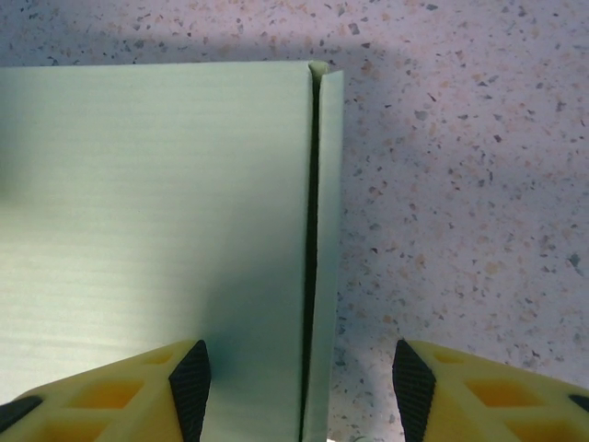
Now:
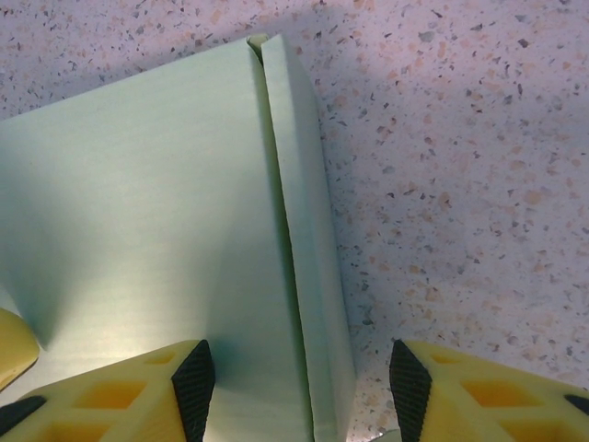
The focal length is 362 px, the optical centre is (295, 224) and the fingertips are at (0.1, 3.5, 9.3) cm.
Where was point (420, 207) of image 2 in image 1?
[398, 264]
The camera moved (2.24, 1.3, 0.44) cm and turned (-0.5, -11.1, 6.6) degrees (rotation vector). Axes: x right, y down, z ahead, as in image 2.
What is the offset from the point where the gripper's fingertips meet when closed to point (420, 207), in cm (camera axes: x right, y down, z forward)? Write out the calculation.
Match in image 1: (398, 264)
Lens distortion: small
Corrected for the turn = (398, 264) rotated by (0.5, 11.1, -6.6) degrees = (483, 247)
Disparity in x = 483 - 420 = 63 px
Pixels from centre = 483 - 295 = 188 px
Depth = (focal length * move right - pixels from centre * move ahead) / disparity = (362 * 2.24 - 188 * 0.44) / 63 = (810.88 - 82.72) / 63 = 728.16 / 63 = 11.6 cm
Right of the camera = (x - centre x) * depth / focal length = (420 - 295) * 11.6 / 362 = 4.0 cm
Down from the camera = (y - centre y) * depth / focal length = (207 - 224) * 11.6 / 362 = -0.5 cm
From the fingertips = (right, down, depth) - fingertips = (4.0, -0.5, 11.6) - (0.1, 3.5, 9.3) = (3.9, -4.0, 2.3) cm
Between the fingers? no
